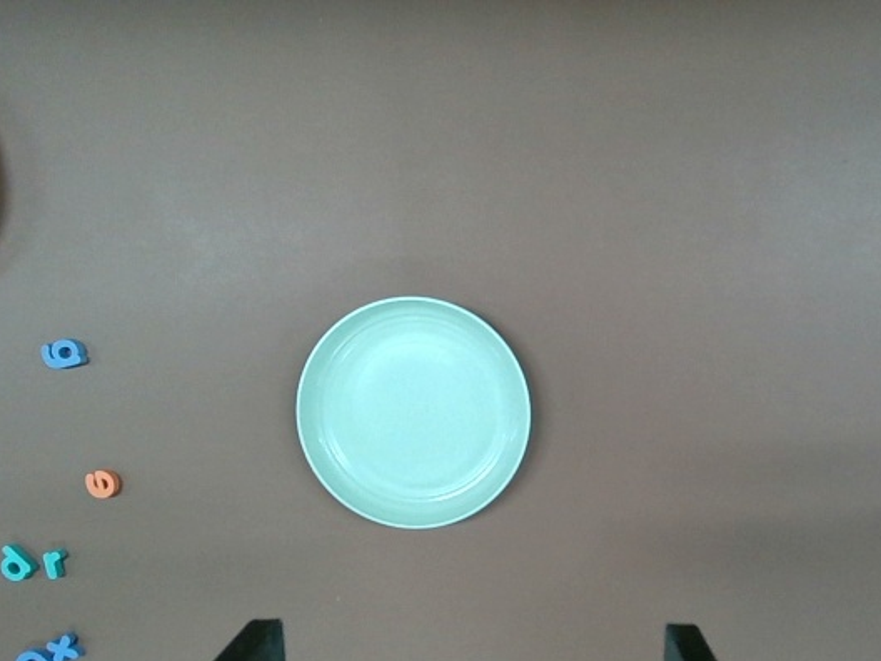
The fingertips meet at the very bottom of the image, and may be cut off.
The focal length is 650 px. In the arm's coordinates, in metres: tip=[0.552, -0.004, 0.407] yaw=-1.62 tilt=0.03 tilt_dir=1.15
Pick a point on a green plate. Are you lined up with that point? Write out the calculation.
Green plate: pixel (414, 413)
Going straight down, the gripper lands at: (517, 424)
Error right in the image ~ -0.091 m
Error up in the image ~ 0.010 m
Image right, in the arm's axes = (cos(yaw), sin(yaw)) = (cos(-1.62), sin(-1.62)) = (-0.049, -0.999)
Image up, in the arm's axes = (-sin(yaw), cos(yaw)) = (0.999, -0.049)
Move = error right * image right + error up * image up = -0.091 * (-0.049, -0.999) + 0.010 * (0.999, -0.049) = (0.014, 0.090) m
Target = tip + move = (0.552, -0.004) + (0.014, 0.090) = (0.566, 0.086) m
Distance to move = sqrt(0.014**2 + 0.090**2) = 0.091 m
Lined up (within 0.02 m)? 0.091 >= 0.02, so no
